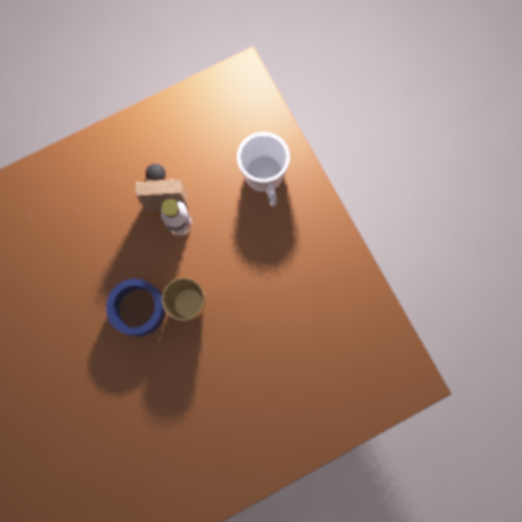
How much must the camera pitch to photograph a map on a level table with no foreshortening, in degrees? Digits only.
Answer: 11
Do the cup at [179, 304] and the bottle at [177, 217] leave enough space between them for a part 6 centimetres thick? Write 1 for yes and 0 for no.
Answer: 1
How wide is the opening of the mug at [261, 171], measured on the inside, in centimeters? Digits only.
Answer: 9
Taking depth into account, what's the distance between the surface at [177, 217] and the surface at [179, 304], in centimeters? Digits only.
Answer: 17
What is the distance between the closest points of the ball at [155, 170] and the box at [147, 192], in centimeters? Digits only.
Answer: 2
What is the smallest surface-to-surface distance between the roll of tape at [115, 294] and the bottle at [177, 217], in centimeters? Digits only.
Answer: 11
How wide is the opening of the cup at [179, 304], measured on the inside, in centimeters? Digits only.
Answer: 7
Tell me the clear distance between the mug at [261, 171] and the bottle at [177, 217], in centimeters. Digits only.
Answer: 12
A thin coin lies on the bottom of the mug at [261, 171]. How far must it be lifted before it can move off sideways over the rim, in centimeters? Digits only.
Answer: 9
